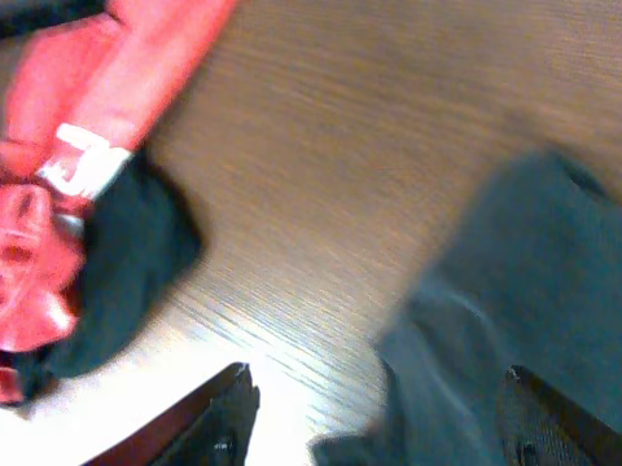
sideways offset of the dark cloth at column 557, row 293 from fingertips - Right 79 mm.
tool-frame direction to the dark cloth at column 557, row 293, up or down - Down.
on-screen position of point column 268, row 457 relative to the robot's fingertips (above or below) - Below.
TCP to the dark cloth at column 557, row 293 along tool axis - 83 mm.
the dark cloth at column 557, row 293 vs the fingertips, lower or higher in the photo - Higher.
